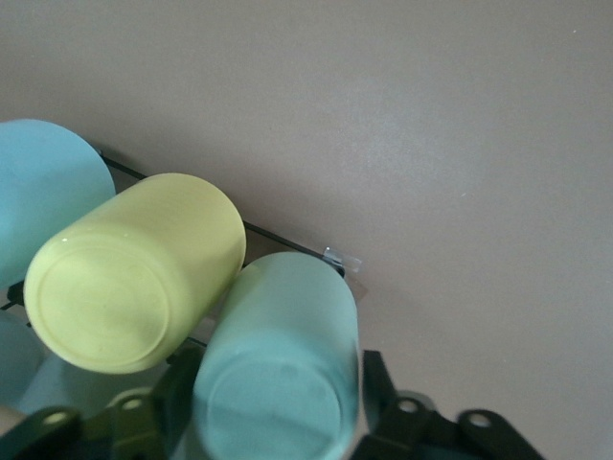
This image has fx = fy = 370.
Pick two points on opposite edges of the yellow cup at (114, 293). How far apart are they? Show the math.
True size ≈ 10.0 cm
Opposite edges: (43, 341), (237, 212)
Apparent size = √((237 - 43)² + (341 - 212)²) = 233 px
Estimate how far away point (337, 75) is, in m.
0.265
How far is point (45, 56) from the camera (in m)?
0.260
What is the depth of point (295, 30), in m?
0.259
